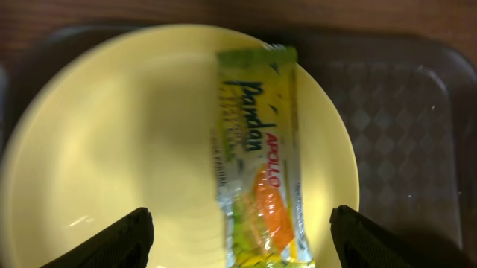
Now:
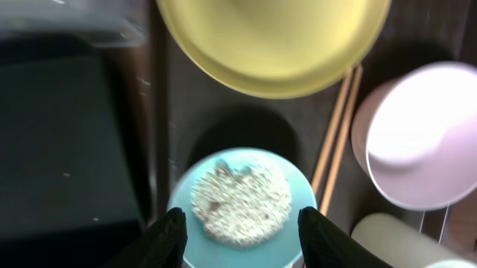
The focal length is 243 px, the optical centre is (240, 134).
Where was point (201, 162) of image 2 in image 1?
out of view
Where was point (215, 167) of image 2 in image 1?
out of view
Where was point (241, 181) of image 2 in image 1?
out of view
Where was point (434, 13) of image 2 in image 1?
[416, 196]
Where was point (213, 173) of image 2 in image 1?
out of view
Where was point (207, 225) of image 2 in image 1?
out of view
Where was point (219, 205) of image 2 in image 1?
out of view
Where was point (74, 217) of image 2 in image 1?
out of view
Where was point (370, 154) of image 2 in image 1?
out of view
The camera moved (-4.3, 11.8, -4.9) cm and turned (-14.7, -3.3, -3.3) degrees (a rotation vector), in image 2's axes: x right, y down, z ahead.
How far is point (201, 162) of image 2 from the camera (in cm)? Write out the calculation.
In image 1: out of view, so can't triangulate
Estimated depth ≈ 22.5 cm
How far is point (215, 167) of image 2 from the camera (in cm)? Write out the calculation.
In image 1: out of view, so can't triangulate
Estimated depth ≈ 22.9 cm
